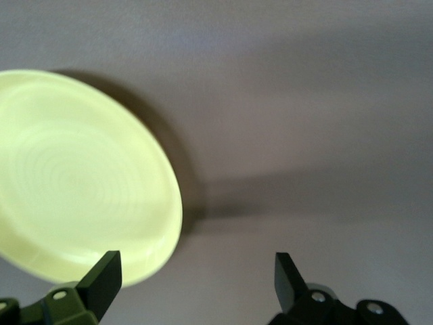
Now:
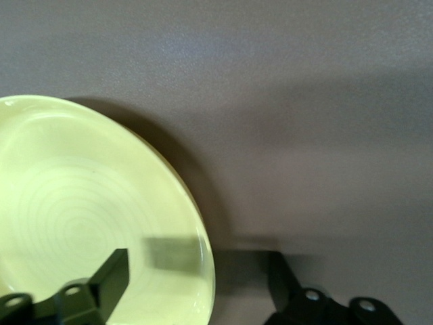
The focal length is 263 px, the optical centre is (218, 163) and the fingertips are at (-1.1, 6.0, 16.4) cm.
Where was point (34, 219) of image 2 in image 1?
[31, 173]
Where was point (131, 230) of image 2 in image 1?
[116, 179]
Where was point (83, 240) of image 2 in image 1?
[76, 187]
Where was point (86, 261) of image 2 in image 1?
[79, 204]
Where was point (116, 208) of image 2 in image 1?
[102, 161]
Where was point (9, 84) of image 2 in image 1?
out of view
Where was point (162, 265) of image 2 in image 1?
[142, 204]
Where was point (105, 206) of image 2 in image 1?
[92, 160]
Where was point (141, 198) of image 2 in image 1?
[123, 153]
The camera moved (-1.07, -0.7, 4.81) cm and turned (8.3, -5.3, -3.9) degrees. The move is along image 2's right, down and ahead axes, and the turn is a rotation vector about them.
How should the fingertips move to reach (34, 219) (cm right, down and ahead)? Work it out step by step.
In image 1: (31, 173)
Lens distortion: small
Corrected for the turn = (31, 173) rotated by (-8.3, 5.3, 3.9) degrees = (62, 198)
Parallax in x = 62 - 34 = 28 px
Pixels from centre = 62 - 218 = -156 px
Depth = (focal length · move right - pixels from centre · move ahead) / parallax = (263 · (-1.07) - (-156) · 4.81) / 28 = (-281.41 - (-750.36)) / 28 = 468.95 / 28 = 16.7 cm
Right of the camera = (x - centre x) · depth / focal length = (34 - 218) · 16.7 / 263 = -11.7 cm
Down from the camera = (y - centre y) · depth / focal length = (219 - 163) · 16.7 / 263 = 3.6 cm
Offset = (right, down, depth) - fingertips = (-11.7, 3.6, 16.7) - (-1.1, 6.0, 16.4) = (-10.6, -2.4, 0.3) cm
Would the fingertips close on that exact spot? no
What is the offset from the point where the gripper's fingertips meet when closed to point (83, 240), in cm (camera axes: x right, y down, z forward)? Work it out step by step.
In image 1: (76, 187)
Lens distortion: small
Corrected for the turn = (76, 187) rotated by (-8.3, 5.3, 3.9) degrees = (101, 215)
Parallax in y = 215 - 240 = -25 px
Pixels from centre = 215 - 163 = 52 px
Depth = (focal length · move down - pixels from centre · move ahead) / parallax = (263 · (-0.7) - 52 · 4.81) / (-25) = (-184.1 - 250.12) / (-25) = -434.22 / (-25) = 17.4 cm
Right of the camera = (x - centre x) · depth / focal length = (83 - 218) · 17.4 / 263 = -8.9 cm
Down from the camera = (y - centre y) · depth / focal length = (240 - 163) · 17.4 / 263 = 5.1 cm
Offset = (right, down, depth) - fingertips = (-8.9, 5.1, 17.4) - (-1.1, 6.0, 16.4) = (-7.8, -0.9, 1.0) cm
Would the fingertips close on that exact spot? no
